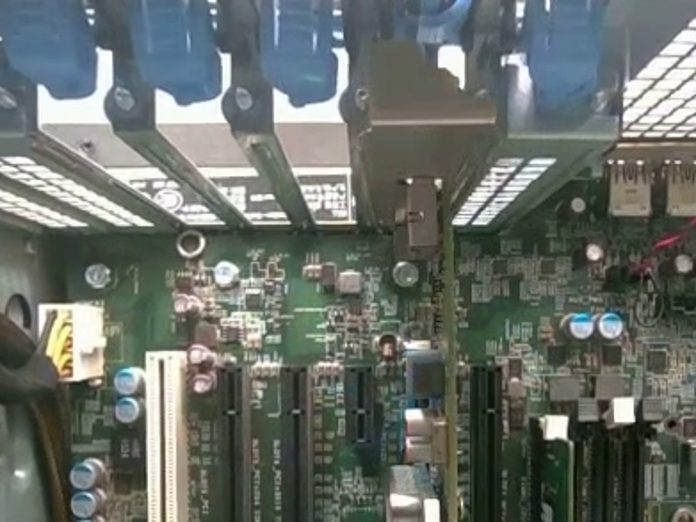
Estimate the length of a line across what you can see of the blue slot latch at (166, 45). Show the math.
True size ≈ 1.2 cm
Opposite edges: (136, 52), (211, 37)
Apparent size = √((211 − 136)² + (52 − 37)²) = 76 px
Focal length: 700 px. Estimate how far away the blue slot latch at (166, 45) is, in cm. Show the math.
Depth = focal length × true size ÷ apparent size = 700 × 1.2 ÷ 76 = 11.1 cm
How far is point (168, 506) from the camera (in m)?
0.22
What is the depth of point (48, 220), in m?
0.20
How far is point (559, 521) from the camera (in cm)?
20.8
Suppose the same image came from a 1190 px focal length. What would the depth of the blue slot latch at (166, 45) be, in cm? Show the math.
Depth = focal length × true size ÷ apparent size = 1190 × 1.2 ÷ 76 = 18.8 cm
